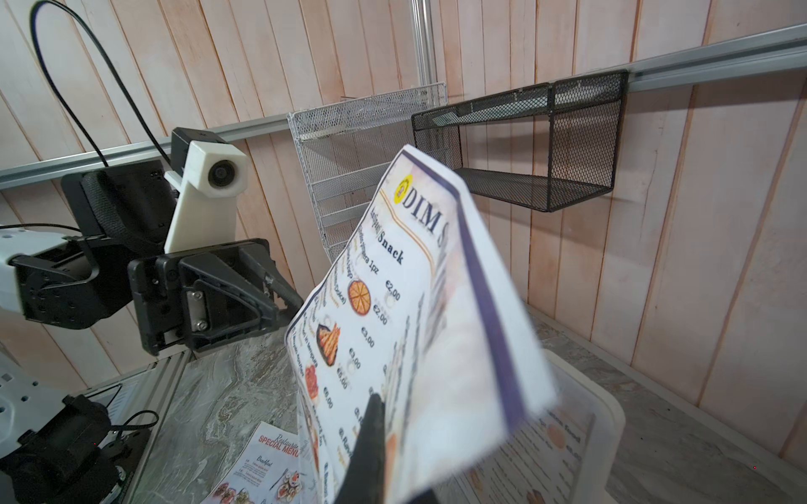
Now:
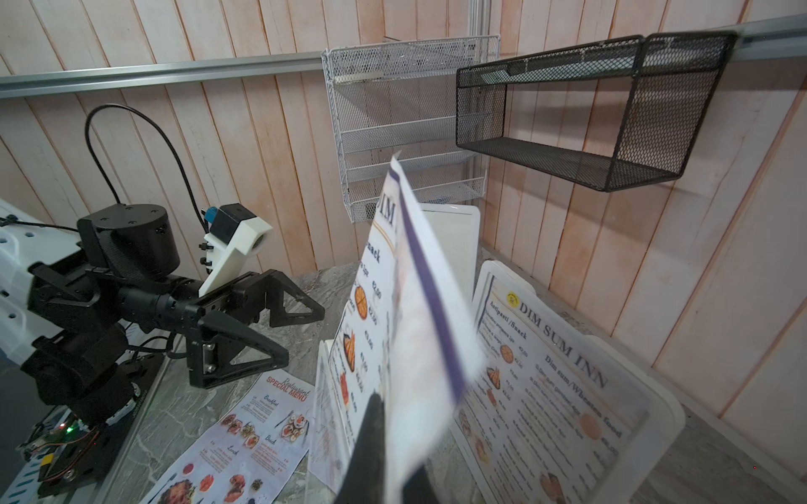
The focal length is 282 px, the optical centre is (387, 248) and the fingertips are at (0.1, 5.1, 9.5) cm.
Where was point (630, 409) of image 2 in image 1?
[581, 414]
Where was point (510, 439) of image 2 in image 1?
[497, 462]
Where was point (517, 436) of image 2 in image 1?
[502, 458]
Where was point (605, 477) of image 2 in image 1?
[575, 484]
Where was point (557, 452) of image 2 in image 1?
[536, 467]
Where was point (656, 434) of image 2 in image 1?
[604, 434]
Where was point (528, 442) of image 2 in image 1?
[512, 461]
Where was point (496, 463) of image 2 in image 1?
[489, 489]
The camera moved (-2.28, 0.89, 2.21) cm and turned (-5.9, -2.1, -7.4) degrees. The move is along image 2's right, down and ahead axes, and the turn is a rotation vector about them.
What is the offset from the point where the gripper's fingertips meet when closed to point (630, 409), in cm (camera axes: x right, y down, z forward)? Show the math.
In image 1: (581, 414)
Lens distortion: small
Corrected for the turn = (581, 414) rotated by (5.9, 2.1, 7.4) degrees = (564, 403)
Parallax in x = 564 − 630 = -66 px
Pixels from centre = 564 − 387 = 177 px
Depth = (focal length × move right − pixels from centre × move ahead) ÷ parallax = (282 × (-2.28) − 177 × 2.21) ÷ (-66) = (-642.96 − 391.17) ÷ (-66) = -1034.13 ÷ (-66) = 15.7 cm
Right of the camera ≈ 13.6 cm
Down from the camera ≈ 8.4 cm
From the fingertips = (right, down, depth) − fingertips = (13.6, 8.4, 15.7) − (0.1, 5.1, 9.5) = (13.5, 3.3, 6.2) cm
Between the fingers? no
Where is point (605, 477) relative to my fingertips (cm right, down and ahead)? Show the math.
In image 1: (575, 484)
Lens distortion: small
Corrected for the turn = (575, 484) rotated by (5.9, 2.1, 7.4) degrees = (546, 464)
Parallax in x = 546 − 605 = -59 px
Pixels from centre = 546 − 387 = 159 px
Depth = (focal length × move right − pixels from centre × move ahead) ÷ parallax = (282 × (-2.28) − 159 × 2.21) ÷ (-59) = (-642.96 − 351.39) ÷ (-59) = -994.35 ÷ (-59) = 16.9 cm
Right of the camera ≈ 13.2 cm
Down from the camera ≈ 12.9 cm
From the fingertips = (right, down, depth) − fingertips = (13.2, 12.9, 16.9) − (0.1, 5.1, 9.5) = (13.1, 7.8, 7.4) cm
Between the fingers? no
